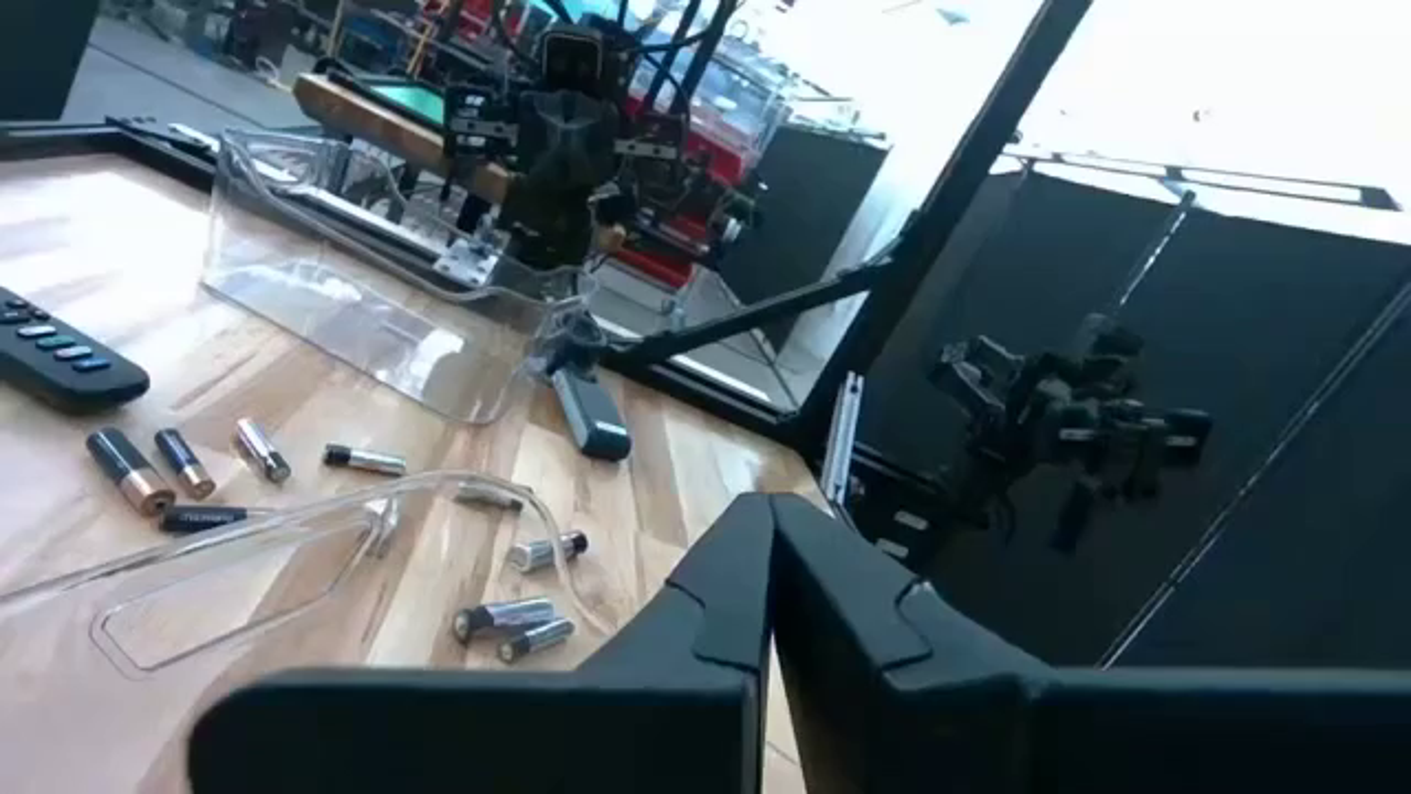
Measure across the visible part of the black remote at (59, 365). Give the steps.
Real span: about 3.7 cm
Opposite edges: (41, 398), (78, 332)
Span in the image = sqrt((78 - 41)^2 + (398 - 332)^2) = 76 px
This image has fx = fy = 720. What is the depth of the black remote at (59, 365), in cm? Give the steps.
Depth = focal length * real span / span in the image = 720 * 3.7 / 76 = 35.1 cm
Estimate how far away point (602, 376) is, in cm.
74.7
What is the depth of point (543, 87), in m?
0.561
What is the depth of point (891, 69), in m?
4.260
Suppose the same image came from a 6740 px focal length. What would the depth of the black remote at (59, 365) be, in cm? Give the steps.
Depth = focal length * real span / span in the image = 6740 * 3.7 / 76 = 328.1 cm
